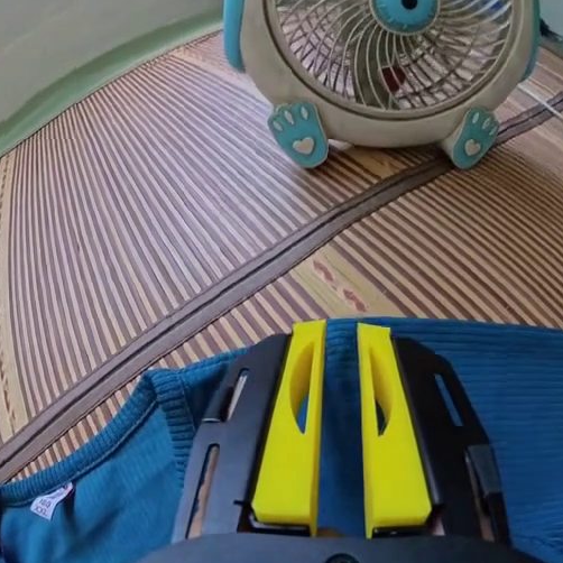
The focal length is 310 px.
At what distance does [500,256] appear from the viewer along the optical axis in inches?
9.59

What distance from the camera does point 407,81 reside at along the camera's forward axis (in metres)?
0.281

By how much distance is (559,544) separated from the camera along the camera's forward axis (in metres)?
0.106

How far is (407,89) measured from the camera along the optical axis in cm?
28.6

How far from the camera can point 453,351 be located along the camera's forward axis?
19.9 cm

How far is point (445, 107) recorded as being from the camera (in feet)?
0.919

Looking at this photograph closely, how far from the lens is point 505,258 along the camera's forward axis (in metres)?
0.242

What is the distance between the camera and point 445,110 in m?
0.283

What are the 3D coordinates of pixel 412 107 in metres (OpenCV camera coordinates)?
(0.129, -0.189, 0.289)

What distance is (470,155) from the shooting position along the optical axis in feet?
1.004
